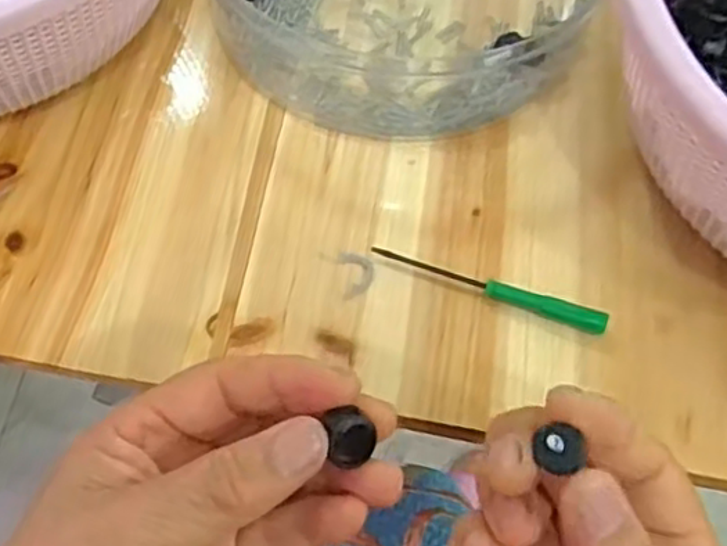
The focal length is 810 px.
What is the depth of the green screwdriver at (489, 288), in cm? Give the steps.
Opposite edges: (372, 252), (608, 323)
Physical span parallel to the image plane ≈ 10.3 cm
Apparent span = √((608 - 372)² + (323 - 252)²) = 246 px
Depth = focal length × physical span / apparent span = 810 × 10.3 / 246 = 33.9 cm
